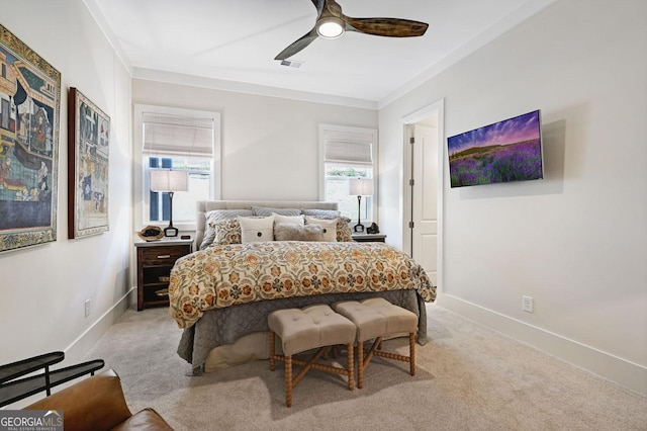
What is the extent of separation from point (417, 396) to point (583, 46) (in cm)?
274

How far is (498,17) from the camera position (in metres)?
2.87

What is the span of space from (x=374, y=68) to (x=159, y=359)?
3843 mm

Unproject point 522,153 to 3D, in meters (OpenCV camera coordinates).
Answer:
(1.65, -0.52, 2.58)

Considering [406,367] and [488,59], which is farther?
[488,59]

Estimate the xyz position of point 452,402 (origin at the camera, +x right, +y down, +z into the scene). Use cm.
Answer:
(77, 111, 185)

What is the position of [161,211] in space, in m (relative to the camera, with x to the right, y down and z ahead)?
(-2.15, -0.05, 4.12)

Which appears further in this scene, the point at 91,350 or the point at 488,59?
the point at 488,59

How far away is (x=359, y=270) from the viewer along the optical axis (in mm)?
2438

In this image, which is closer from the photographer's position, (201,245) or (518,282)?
(518,282)

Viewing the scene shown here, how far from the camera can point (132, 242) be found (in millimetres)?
3959

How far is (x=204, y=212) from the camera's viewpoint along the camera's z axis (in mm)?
4102

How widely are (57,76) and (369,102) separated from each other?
4.09 metres

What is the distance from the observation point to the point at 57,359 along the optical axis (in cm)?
119

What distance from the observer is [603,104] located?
218cm

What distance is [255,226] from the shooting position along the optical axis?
338 centimetres

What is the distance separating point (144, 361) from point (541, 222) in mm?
3349

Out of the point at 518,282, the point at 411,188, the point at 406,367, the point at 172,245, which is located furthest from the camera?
the point at 411,188

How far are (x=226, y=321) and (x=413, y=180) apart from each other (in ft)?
11.0

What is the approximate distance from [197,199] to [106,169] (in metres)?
1.37

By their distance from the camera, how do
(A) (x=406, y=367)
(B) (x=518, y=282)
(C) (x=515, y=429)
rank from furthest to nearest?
(B) (x=518, y=282), (A) (x=406, y=367), (C) (x=515, y=429)

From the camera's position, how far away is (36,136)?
1792mm

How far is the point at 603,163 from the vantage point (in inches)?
85.8
